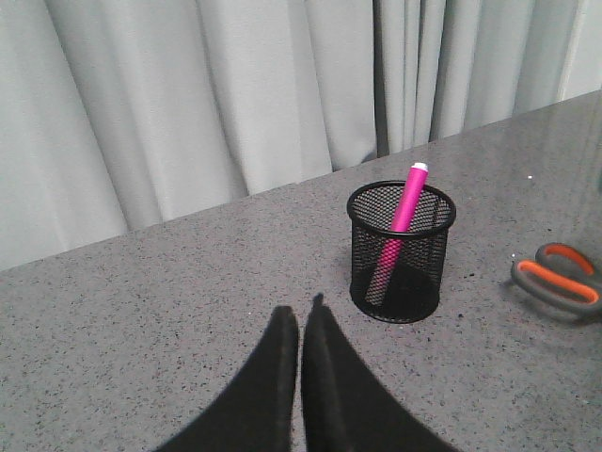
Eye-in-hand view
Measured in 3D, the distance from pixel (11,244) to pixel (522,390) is 51 centimeters.
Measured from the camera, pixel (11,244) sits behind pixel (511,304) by 8 centimeters.
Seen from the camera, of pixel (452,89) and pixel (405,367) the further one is pixel (452,89).
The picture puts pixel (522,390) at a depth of 34 centimeters.
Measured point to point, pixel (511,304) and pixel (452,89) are 41 centimeters apart.
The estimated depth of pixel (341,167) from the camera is 71 centimeters.
